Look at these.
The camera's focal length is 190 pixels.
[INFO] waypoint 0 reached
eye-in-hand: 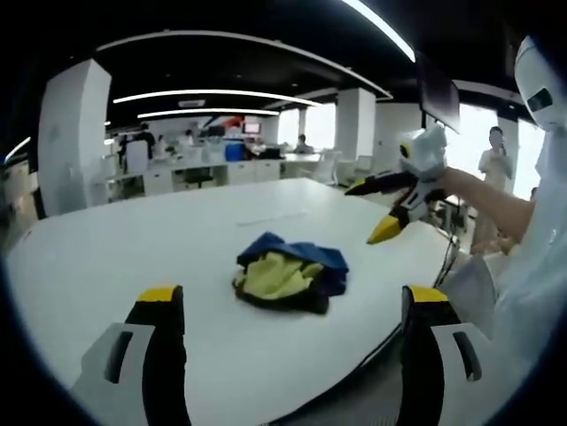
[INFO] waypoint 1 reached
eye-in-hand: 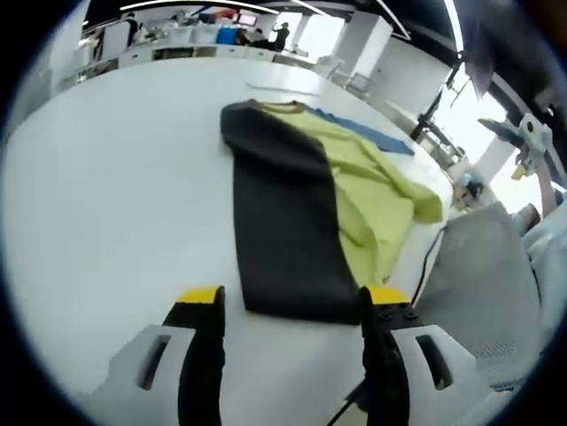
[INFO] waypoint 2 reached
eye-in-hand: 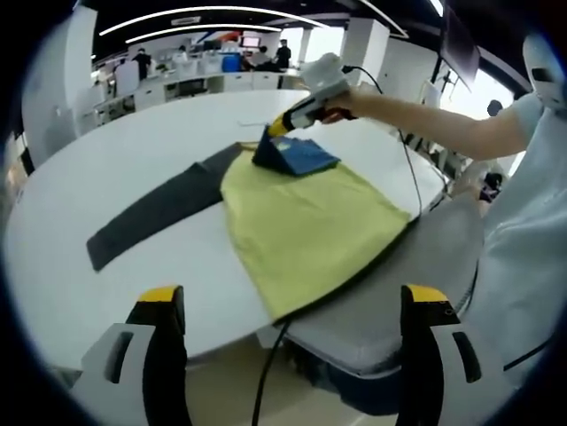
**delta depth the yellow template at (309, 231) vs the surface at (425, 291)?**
About 0.8 feet

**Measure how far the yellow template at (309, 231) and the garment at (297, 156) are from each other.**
About 0.8 feet

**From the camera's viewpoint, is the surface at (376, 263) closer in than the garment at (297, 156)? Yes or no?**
Yes

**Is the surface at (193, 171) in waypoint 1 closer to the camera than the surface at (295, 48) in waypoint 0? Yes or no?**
Yes

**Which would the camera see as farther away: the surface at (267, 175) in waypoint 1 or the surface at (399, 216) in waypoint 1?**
The surface at (399, 216) in waypoint 1

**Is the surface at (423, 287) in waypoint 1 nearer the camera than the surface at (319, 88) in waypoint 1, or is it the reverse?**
The surface at (423, 287) in waypoint 1

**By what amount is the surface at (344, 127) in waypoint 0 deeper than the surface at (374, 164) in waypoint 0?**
About 1.9 feet

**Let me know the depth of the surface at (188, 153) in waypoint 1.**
About 0.6 feet

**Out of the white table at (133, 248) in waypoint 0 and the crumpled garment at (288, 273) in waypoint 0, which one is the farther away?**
The white table

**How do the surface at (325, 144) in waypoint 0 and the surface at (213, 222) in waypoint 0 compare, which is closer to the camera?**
The surface at (213, 222) in waypoint 0

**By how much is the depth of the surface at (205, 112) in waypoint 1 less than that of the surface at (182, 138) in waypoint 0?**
15.5 feet

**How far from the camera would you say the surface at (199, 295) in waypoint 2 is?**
About 0.7 feet

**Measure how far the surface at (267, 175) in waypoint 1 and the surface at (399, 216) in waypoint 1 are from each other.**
About 0.6 feet

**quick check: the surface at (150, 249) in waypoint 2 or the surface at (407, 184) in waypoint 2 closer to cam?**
The surface at (150, 249) in waypoint 2

